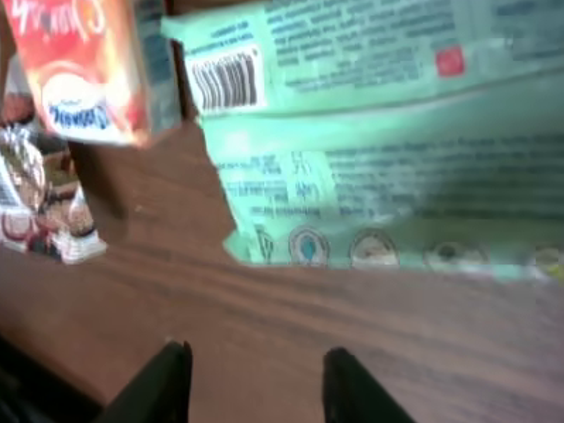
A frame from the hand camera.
Question: Measure the straight-line distance from the spot at pixel (492, 280) to the spot at pixel (317, 190). In millimetres, please.
Answer: 58

Question: Measure the straight-line distance from the spot at pixel (129, 328) to the spot at pixel (406, 228). In millimetres, please.
Answer: 204

Question: Measure the straight-line distance from the spot at pixel (224, 154) to the spot at pixel (334, 53). In millimetres, please.
Answer: 47

Question: What's the camera's distance to the spot at pixel (109, 71)? In millimetres, please.
Answer: 130

